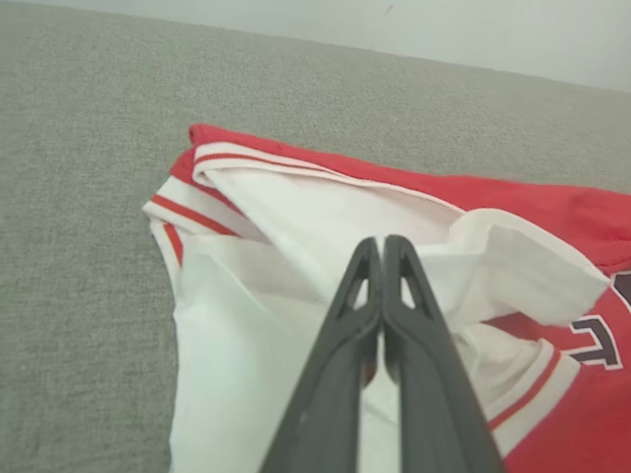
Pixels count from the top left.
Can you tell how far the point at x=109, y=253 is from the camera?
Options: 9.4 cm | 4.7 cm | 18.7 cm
18.7 cm

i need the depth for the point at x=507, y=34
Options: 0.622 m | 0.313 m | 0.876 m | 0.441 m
0.622 m

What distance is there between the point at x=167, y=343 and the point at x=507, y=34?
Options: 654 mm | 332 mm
654 mm

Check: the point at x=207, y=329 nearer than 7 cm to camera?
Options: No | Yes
No

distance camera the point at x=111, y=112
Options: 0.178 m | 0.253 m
0.253 m

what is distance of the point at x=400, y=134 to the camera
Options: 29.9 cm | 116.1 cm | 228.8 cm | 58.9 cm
29.9 cm

